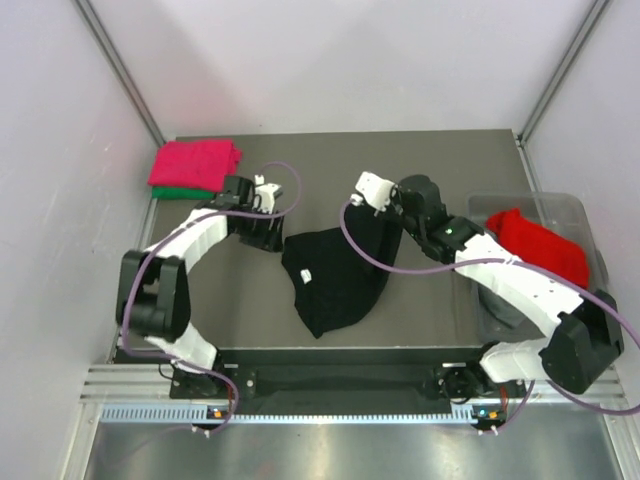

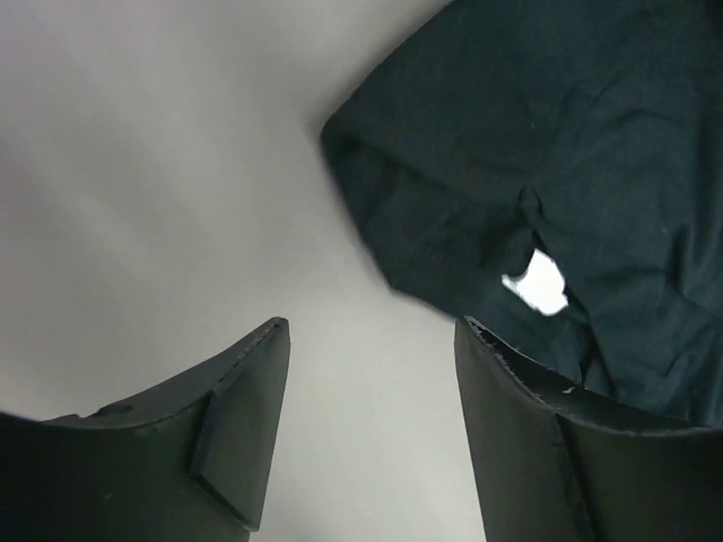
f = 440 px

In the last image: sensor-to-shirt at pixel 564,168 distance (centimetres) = 21
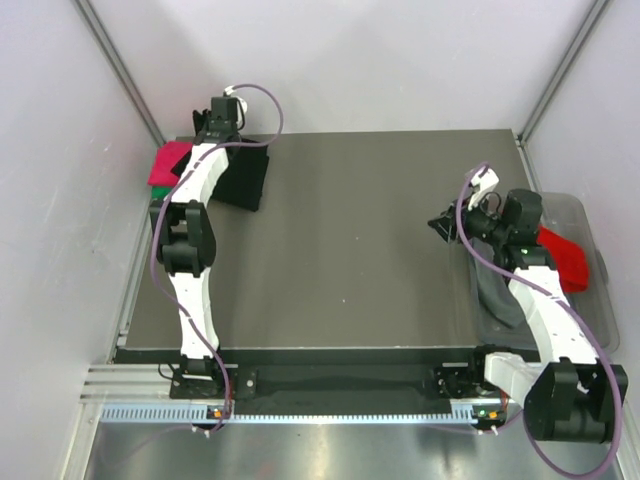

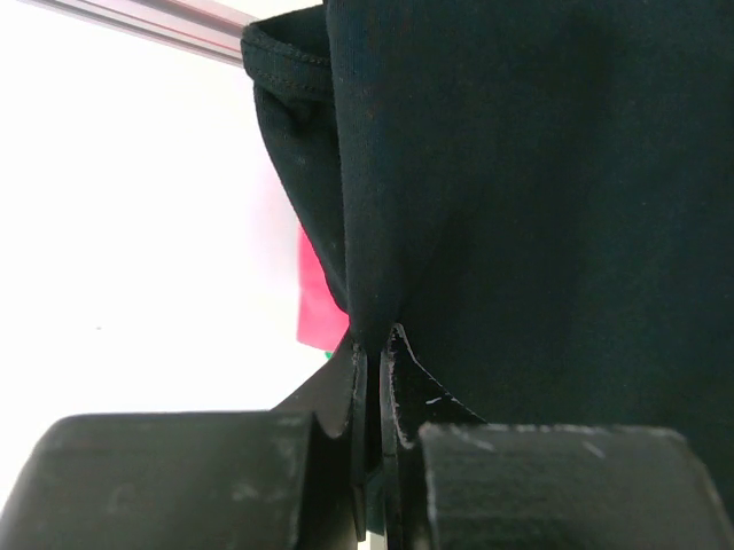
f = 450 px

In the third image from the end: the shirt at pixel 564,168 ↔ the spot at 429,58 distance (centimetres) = 9
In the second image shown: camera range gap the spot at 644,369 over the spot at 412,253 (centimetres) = 6
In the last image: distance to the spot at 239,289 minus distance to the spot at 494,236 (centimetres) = 19
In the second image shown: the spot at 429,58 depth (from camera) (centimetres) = 18
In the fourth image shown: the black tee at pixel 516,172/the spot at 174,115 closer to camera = black tee at pixel 516,172
